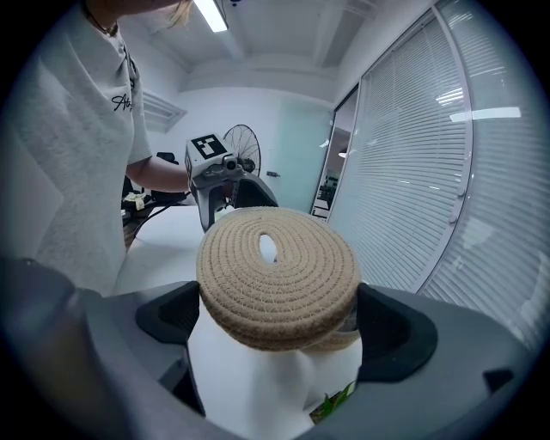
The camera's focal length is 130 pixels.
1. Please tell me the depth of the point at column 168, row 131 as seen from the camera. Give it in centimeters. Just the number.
179
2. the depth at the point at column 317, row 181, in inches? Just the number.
83
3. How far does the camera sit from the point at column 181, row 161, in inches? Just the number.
79
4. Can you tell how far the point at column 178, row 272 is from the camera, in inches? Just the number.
9
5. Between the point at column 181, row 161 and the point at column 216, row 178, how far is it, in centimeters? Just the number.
270
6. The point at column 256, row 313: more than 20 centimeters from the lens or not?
no
